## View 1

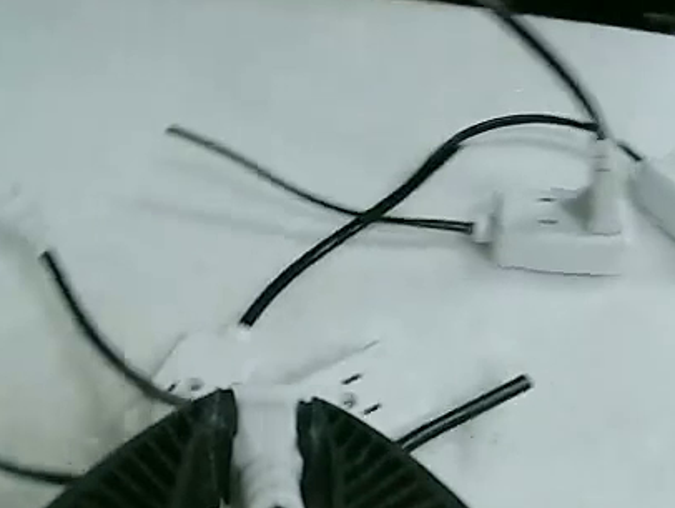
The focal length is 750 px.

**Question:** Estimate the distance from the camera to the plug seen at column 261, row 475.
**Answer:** 11.7 cm

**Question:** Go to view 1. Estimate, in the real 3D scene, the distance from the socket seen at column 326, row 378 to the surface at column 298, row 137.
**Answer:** 13.6 cm

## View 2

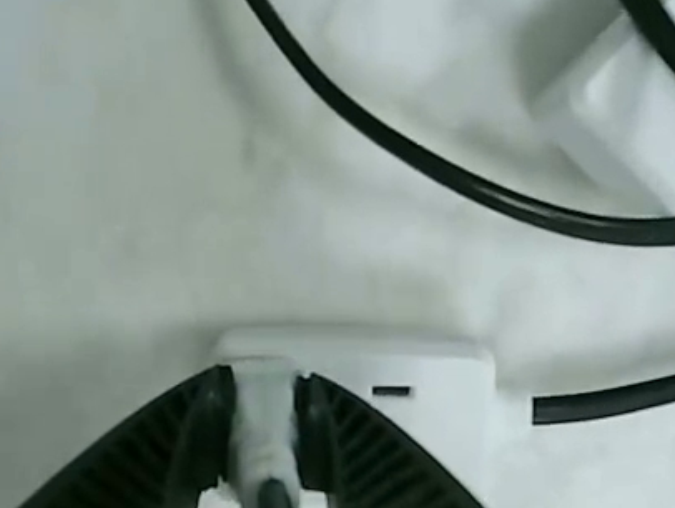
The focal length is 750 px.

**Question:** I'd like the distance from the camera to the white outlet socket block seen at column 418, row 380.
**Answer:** 14.8 cm

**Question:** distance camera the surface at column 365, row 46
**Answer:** 14.7 cm

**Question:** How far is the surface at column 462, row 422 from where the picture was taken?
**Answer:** 14.8 cm

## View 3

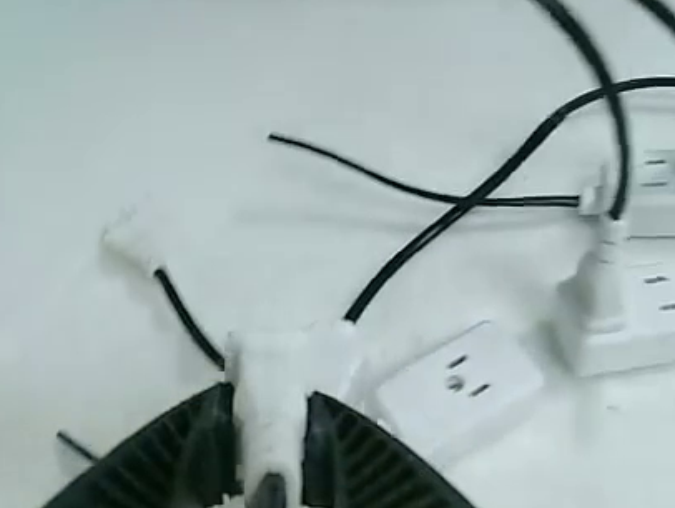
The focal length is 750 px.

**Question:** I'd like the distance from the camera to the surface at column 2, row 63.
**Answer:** 48.4 cm

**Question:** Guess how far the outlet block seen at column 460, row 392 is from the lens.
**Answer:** 24.5 cm

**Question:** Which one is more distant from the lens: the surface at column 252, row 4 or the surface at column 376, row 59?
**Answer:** the surface at column 252, row 4

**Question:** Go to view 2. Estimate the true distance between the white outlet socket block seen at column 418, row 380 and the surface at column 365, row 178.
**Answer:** 4.0 cm

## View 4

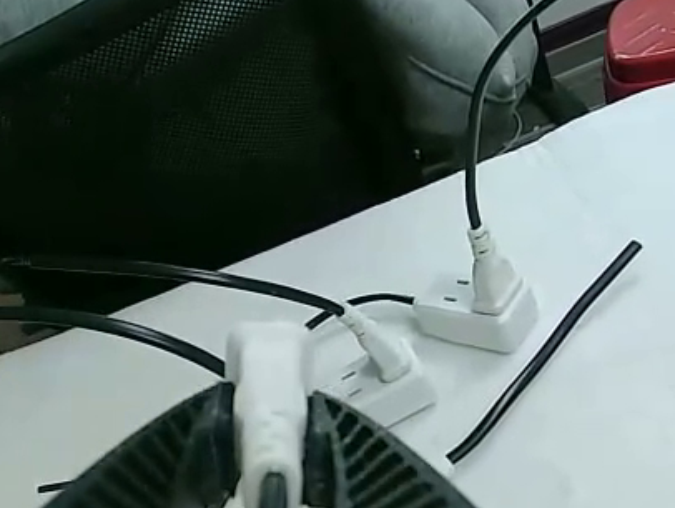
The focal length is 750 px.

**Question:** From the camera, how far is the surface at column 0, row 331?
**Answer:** 104.4 cm

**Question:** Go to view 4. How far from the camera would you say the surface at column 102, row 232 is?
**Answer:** 65.3 cm

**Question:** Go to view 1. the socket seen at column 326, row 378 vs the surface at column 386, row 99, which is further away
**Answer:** the surface at column 386, row 99

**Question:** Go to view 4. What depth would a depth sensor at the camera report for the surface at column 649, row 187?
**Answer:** 39.0 cm

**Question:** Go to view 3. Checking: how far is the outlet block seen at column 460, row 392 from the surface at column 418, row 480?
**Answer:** 14.2 cm

